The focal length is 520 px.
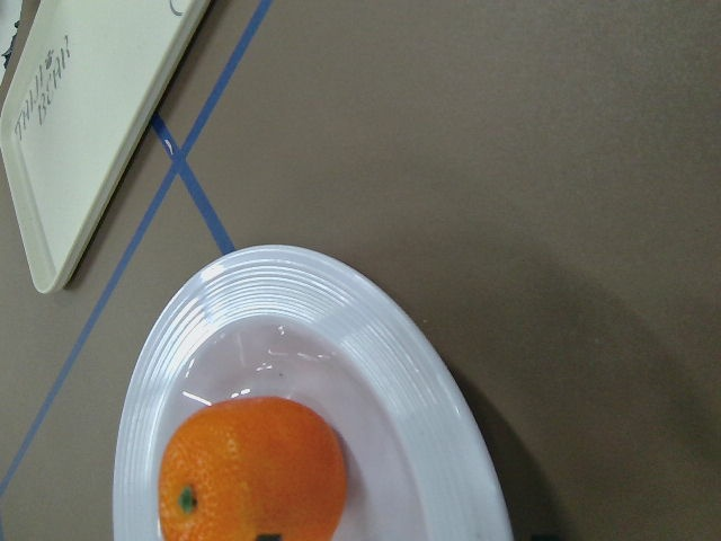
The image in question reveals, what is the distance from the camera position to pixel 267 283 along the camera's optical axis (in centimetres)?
21.3

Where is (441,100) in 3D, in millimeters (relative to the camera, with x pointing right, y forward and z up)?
(32, 209, 67)

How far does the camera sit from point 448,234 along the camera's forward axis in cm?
20.1

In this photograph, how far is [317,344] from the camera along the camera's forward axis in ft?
0.658

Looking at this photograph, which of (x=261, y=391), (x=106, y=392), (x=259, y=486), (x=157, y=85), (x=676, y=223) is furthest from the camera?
(x=106, y=392)

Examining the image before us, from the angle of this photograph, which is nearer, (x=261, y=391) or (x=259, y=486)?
(x=259, y=486)

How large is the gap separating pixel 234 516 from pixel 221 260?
0.106m

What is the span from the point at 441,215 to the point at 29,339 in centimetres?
43.6

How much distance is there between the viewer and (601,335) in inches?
6.40

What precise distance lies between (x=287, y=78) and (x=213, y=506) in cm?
20.4

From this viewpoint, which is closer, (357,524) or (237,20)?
(357,524)

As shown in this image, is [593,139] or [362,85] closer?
[593,139]

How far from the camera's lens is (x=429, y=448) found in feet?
0.530

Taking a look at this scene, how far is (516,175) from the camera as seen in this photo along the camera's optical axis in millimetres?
186

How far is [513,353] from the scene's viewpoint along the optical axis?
0.180 meters

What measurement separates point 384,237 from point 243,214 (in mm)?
99

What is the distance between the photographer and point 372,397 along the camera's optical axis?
0.182 m

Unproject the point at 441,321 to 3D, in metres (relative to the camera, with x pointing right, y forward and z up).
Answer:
(0.031, 0.199, -0.020)

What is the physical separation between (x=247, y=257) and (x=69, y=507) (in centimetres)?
30.5

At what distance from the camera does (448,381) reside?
0.160 meters

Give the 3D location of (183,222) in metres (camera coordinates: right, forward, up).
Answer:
(-0.110, 0.323, 0.029)

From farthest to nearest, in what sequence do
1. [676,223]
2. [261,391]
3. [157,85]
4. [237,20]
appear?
[157,85] → [237,20] → [261,391] → [676,223]

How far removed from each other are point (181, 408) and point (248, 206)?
109 mm
